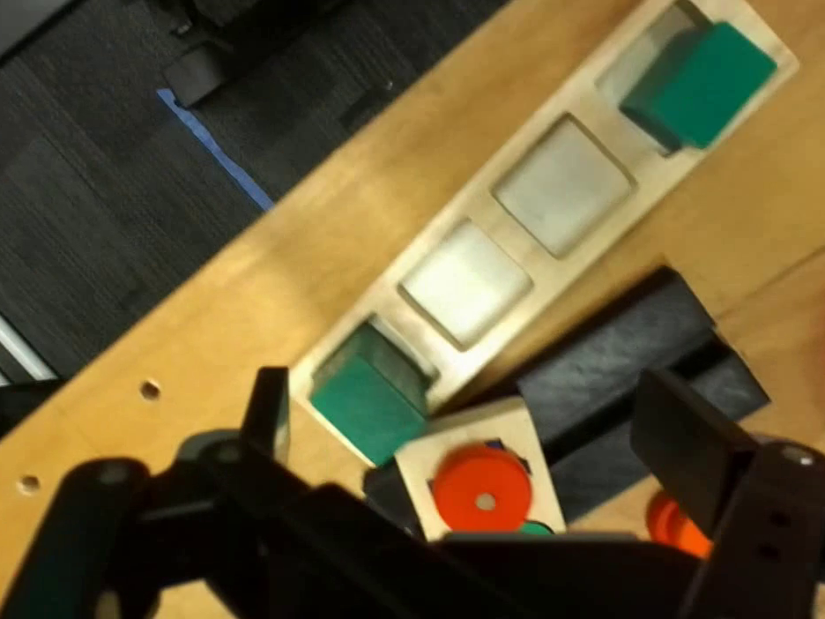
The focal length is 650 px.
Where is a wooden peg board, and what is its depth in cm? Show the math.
Location: (581, 108)
Edge pixels: (485, 163), (585, 269)
Span in pixels = √((585 - 485)² + (269 - 163)²) = 146 px
Actual span ≈ 5.5 cm
Distance = focal length · actual span / span in pixels = 650 · 5.5 / 146 = 24.5 cm
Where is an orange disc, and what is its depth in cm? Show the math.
Location: (483, 483)
Edge pixels: (432, 488), (531, 488)
Span in pixels = 531 - 432 = 99 px
Actual span ≈ 3.6 cm
Distance = focal length · actual span / span in pixels = 650 · 3.6 / 99 = 23.6 cm
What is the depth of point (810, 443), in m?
0.27
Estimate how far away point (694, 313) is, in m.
0.24
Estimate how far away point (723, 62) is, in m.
0.20
